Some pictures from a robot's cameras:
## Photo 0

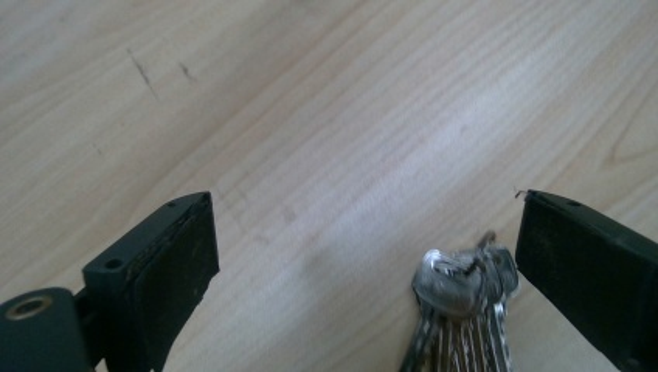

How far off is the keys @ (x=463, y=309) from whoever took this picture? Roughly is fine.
approx. 129 millimeters

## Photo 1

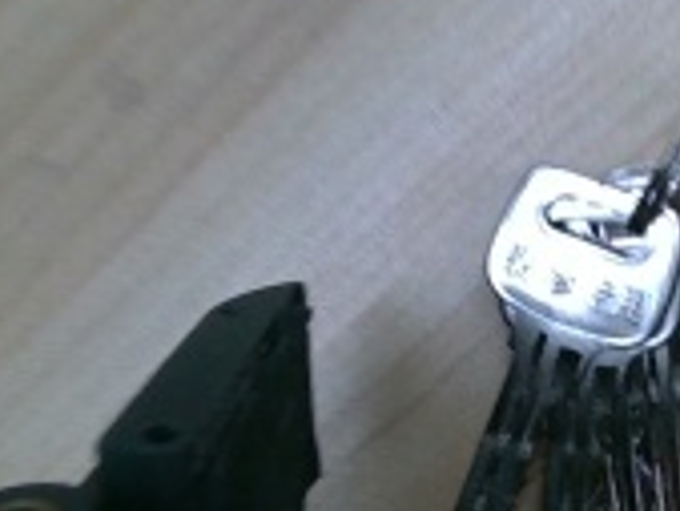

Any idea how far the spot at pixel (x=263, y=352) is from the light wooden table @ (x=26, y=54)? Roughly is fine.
approx. 77 millimeters

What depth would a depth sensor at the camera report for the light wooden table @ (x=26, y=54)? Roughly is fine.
approx. 139 millimeters

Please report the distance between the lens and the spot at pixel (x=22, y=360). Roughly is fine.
approx. 136 millimeters

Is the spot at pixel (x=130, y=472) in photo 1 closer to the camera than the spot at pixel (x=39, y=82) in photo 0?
yep

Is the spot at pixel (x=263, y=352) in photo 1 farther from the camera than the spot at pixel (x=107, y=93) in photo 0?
nope

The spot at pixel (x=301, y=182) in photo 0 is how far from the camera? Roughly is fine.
approx. 155 millimeters

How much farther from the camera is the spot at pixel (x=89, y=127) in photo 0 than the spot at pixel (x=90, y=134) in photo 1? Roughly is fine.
50 millimeters

